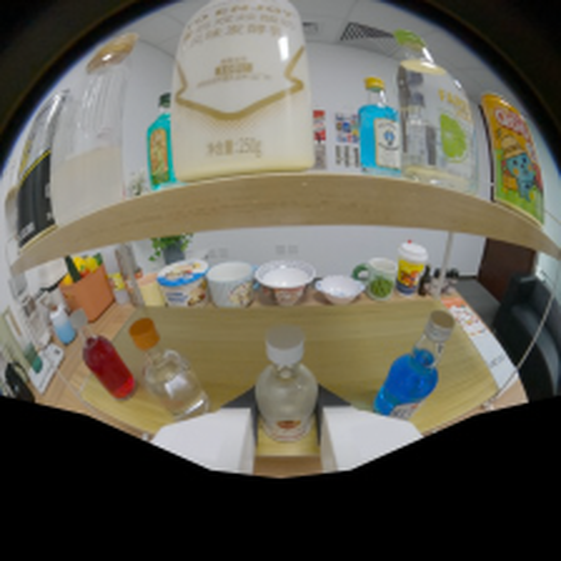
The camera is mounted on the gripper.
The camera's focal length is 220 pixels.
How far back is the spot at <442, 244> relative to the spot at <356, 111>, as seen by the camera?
53.5 centimetres

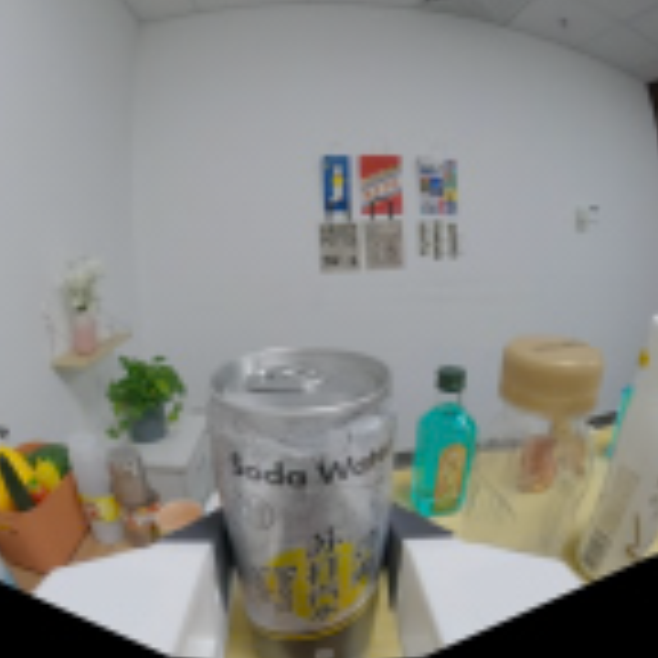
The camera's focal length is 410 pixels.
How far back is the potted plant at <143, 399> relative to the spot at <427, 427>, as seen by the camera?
96.8 centimetres

